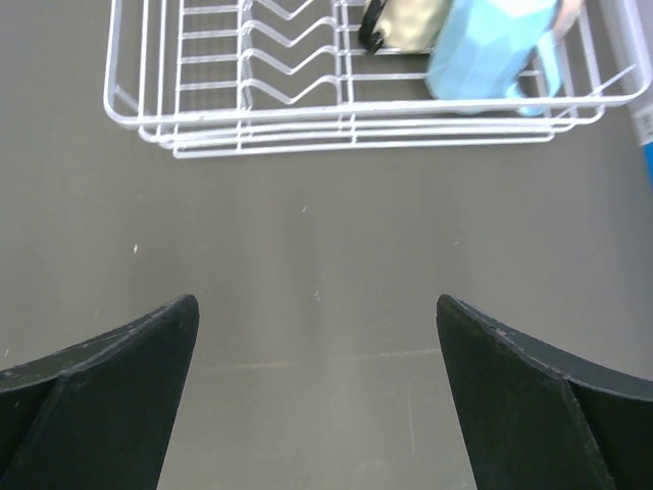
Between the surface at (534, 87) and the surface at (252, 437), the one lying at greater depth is the surface at (534, 87).
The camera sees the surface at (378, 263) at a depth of 380 millimeters.
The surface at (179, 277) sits 378 millimeters from the camera.
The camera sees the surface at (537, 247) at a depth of 382 millimeters.
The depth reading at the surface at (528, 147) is 403 millimeters.
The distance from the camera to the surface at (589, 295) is 372 millimeters.
